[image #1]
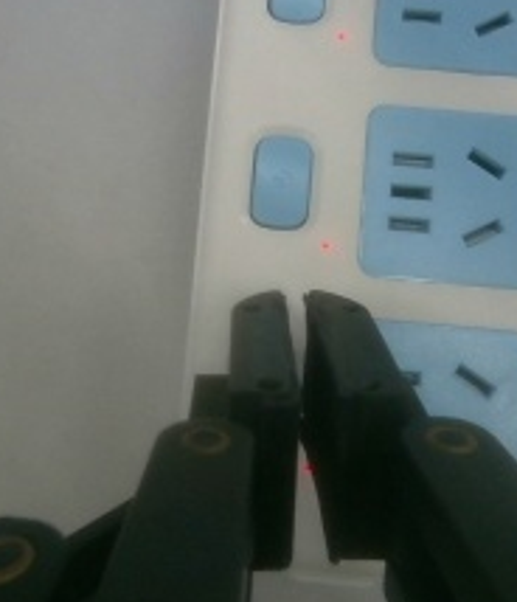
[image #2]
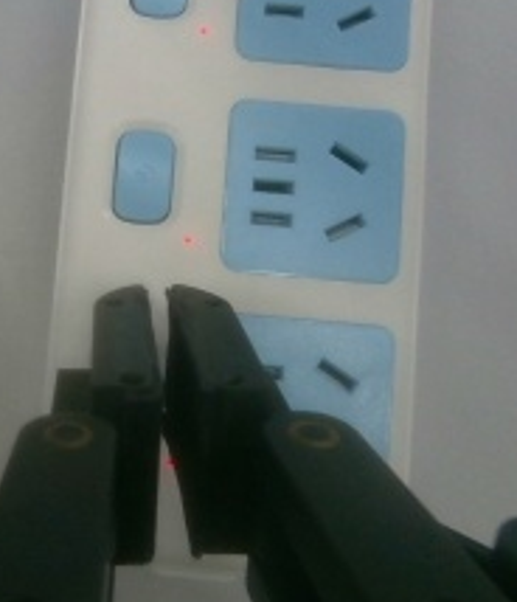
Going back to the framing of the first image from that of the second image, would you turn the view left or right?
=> left
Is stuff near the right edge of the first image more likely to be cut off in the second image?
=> no
